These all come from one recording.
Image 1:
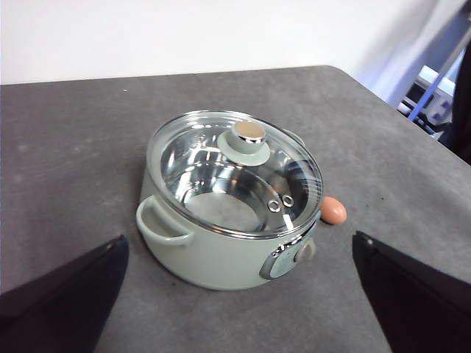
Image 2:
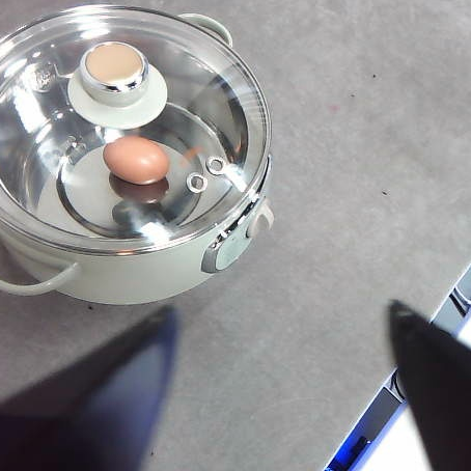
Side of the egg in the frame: left.
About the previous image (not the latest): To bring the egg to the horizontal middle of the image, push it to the left.
